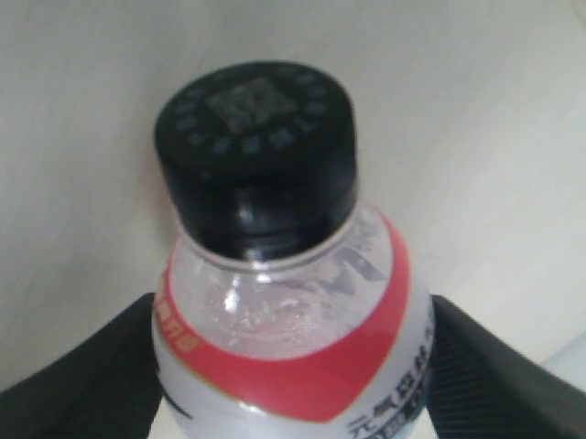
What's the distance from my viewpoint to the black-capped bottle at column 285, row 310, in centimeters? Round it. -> roughly 8 cm
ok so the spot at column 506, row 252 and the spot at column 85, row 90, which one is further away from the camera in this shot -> the spot at column 506, row 252
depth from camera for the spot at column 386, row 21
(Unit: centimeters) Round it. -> roughly 12 cm
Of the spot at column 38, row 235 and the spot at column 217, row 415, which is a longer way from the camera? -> the spot at column 38, row 235
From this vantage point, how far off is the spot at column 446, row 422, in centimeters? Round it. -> roughly 10 cm
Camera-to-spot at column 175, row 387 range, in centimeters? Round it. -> roughly 9 cm
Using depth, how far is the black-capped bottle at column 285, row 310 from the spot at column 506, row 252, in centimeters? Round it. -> roughly 19 cm
